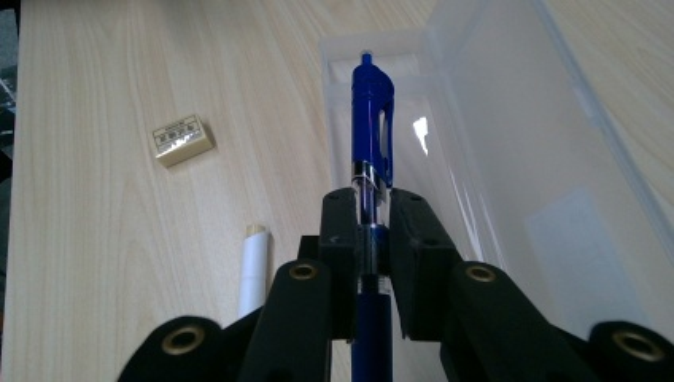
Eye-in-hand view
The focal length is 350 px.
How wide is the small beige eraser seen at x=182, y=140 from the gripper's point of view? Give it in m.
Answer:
~0.031 m.
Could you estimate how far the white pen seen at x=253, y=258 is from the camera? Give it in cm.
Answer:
~17.5 cm.
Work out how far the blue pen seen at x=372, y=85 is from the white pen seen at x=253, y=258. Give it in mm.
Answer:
~106 mm.
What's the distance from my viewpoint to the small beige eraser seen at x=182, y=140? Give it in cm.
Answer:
~20.7 cm.
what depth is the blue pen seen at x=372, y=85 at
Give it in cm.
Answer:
~11.7 cm.
